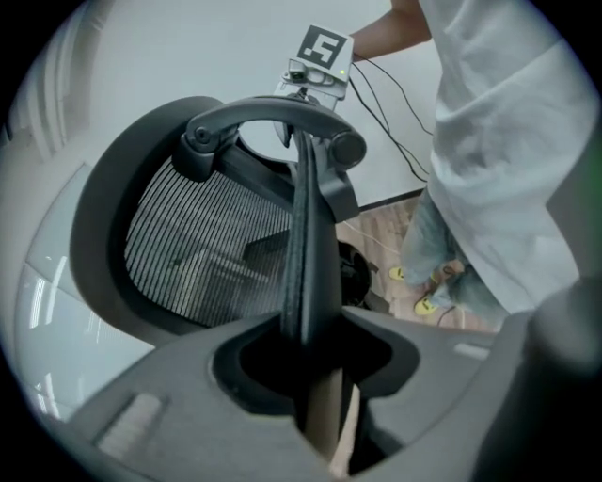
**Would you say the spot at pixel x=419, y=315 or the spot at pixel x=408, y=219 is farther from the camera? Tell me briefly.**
I think the spot at pixel x=408, y=219.

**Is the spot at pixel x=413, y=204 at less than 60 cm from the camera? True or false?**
false

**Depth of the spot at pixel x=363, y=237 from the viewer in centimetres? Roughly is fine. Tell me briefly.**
107 cm or so.

